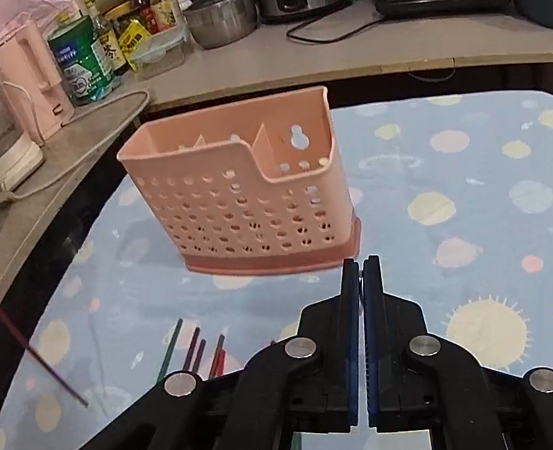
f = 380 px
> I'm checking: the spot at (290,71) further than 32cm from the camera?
Yes
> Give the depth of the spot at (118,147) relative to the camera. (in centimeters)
70.8cm
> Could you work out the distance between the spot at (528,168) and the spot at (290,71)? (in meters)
0.424m
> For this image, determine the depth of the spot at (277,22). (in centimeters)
86.6cm
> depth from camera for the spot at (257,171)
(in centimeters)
28.4cm
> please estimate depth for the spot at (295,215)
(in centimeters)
31.3cm
